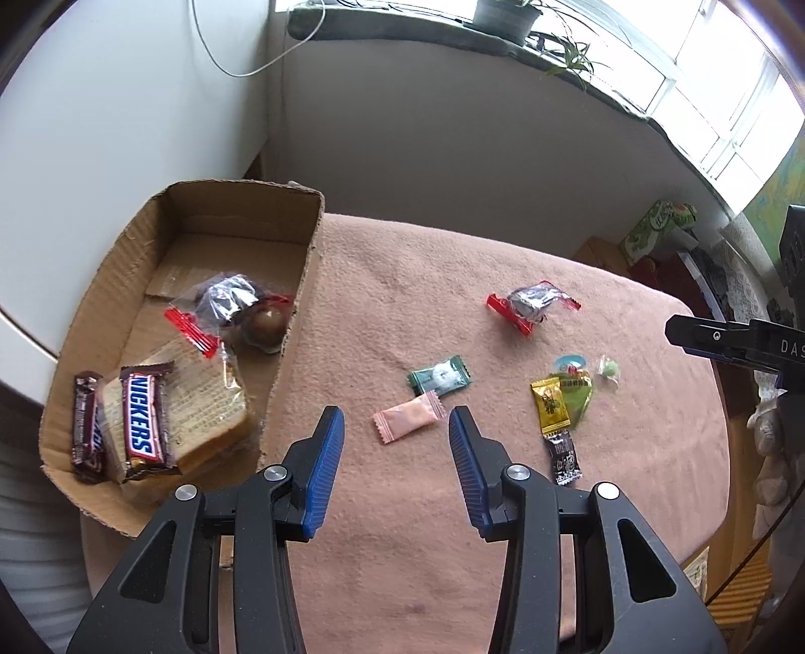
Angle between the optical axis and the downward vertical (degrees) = 31
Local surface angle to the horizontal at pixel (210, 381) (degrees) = 13
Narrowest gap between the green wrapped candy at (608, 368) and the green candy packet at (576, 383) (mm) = 38
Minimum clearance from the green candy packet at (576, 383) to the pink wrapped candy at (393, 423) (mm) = 110
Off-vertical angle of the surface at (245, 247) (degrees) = 89
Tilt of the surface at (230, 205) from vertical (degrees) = 4
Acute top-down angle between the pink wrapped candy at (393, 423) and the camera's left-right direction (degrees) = 25
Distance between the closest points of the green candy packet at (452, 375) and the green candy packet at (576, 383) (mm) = 84
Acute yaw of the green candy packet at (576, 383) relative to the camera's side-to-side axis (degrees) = 80
